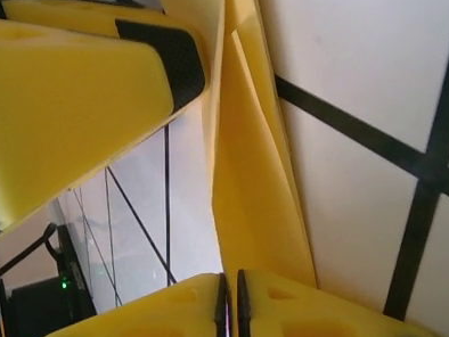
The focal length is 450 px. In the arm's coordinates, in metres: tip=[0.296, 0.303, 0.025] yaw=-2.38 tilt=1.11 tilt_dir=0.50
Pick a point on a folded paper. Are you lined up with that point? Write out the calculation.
Folded paper: pixel (252, 171)
Going straight down, the gripper lands at: (289, 276)
Gap right in the picture: about -0.008 m
Gap up in the picture: about 0.022 m
Picture right, in the arm's axes = (cos(yaw), sin(yaw)) = (cos(-2.38), sin(-2.38)) = (-0.724, -0.690)
Picture up, in the arm's axes = (-sin(yaw), cos(yaw)) = (0.690, -0.724)
Move = gap right * picture right + gap up * picture up = -0.008 * (-0.724, -0.690) + 0.022 * (0.690, -0.724) = (0.021, -0.010) m
Target = tip + move = (0.296, 0.303) + (0.021, -0.010) = (0.317, 0.293) m
Distance to move = sqrt(0.021^2 + (-0.010)^2) = 0.023 m
Lined up (within 0.02 m)? 0.023 >= 0.02, so no
